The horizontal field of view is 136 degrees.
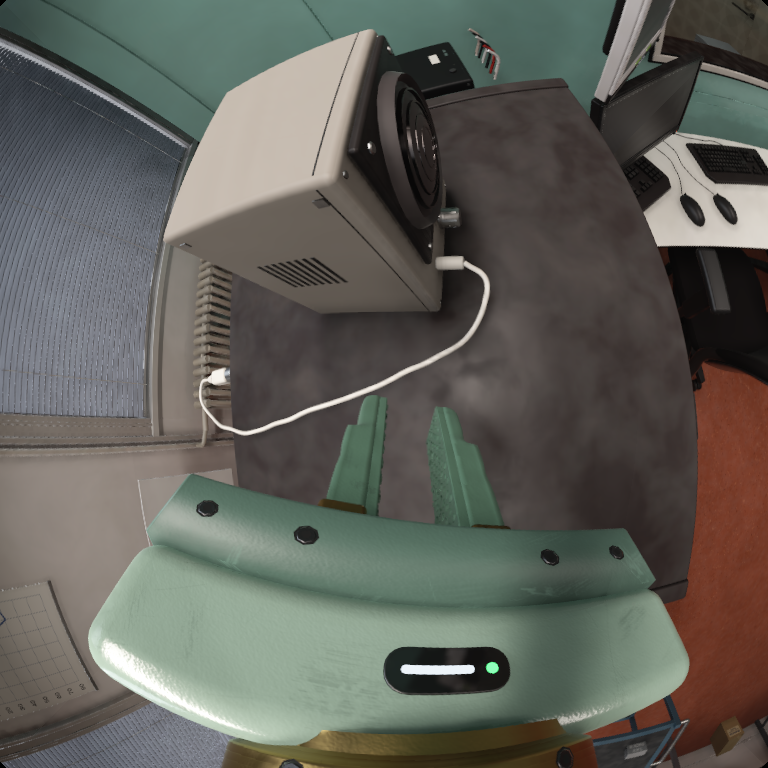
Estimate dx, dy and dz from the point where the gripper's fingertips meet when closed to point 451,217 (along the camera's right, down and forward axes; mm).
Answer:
(40, -142, 68)

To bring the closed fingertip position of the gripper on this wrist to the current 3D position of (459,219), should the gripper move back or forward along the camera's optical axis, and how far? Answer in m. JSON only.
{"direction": "forward", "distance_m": 0.068}

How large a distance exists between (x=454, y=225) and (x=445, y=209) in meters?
0.01

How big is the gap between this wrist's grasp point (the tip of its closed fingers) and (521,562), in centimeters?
10.0

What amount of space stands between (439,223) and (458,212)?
17mm

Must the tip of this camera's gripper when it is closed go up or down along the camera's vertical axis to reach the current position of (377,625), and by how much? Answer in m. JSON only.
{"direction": "down", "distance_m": 0.019}

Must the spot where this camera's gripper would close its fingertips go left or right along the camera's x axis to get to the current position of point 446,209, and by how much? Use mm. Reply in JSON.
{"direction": "right", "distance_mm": 37}

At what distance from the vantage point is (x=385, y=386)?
0.27 m

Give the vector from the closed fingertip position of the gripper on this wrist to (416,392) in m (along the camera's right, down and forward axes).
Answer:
(0.015, -0.010, 0.104)

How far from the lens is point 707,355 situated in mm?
658

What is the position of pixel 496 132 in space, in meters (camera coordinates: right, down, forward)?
(0.112, -0.251, 0.242)

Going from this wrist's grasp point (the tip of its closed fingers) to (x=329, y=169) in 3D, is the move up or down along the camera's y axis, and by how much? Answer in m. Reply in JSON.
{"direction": "up", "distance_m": 0.092}

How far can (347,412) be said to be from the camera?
0.909 ft

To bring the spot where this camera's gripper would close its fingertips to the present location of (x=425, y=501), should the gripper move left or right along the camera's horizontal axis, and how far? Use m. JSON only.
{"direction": "right", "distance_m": 0.022}

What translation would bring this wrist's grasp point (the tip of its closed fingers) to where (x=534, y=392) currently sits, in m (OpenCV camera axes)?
(0.100, -0.011, 0.070)

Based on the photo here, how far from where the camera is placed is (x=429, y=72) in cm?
45.1

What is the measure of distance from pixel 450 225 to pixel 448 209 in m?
0.01

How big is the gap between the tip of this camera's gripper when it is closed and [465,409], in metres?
0.10

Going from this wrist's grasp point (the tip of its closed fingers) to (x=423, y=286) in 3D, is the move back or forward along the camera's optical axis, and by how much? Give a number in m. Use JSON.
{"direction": "forward", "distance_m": 0.050}

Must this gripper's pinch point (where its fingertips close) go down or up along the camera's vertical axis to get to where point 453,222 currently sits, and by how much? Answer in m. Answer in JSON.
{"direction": "up", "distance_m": 0.139}
